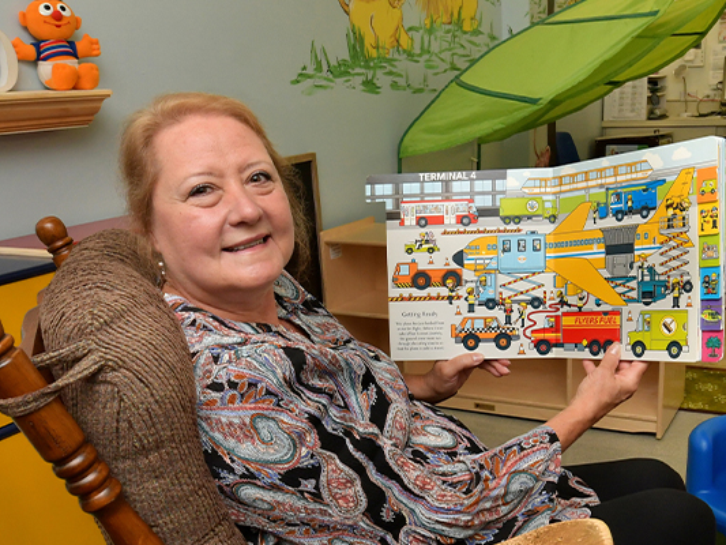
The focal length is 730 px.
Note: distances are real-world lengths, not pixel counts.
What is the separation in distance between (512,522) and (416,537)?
21 cm

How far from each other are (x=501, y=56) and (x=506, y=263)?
1569mm

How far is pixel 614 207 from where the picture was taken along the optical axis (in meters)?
1.17

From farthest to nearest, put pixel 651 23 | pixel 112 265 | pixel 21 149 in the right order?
pixel 651 23 > pixel 21 149 > pixel 112 265

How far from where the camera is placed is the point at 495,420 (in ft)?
9.19

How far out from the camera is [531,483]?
102 cm

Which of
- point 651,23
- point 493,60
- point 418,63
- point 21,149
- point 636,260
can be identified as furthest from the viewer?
point 418,63

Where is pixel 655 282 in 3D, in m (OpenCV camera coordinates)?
(0.46, 0.02, 1.16)

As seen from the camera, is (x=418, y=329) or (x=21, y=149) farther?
(x=21, y=149)

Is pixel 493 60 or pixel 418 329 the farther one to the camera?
pixel 493 60

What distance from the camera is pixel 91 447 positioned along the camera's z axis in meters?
0.72

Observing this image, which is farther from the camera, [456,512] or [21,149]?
[21,149]

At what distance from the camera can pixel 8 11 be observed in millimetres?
1593

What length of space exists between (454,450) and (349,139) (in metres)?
1.93

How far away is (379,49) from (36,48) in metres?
1.71

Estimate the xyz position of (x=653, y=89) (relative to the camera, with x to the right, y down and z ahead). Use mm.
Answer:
(2370, -1497, 5993)

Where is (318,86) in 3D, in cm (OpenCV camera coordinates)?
(-17, -69, 270)

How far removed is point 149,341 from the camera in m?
0.77

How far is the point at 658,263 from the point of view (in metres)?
1.15

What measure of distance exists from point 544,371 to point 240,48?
1.65m

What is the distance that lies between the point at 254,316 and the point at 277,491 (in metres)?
0.36

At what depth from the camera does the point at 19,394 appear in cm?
68

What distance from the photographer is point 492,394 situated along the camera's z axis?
2.86 m
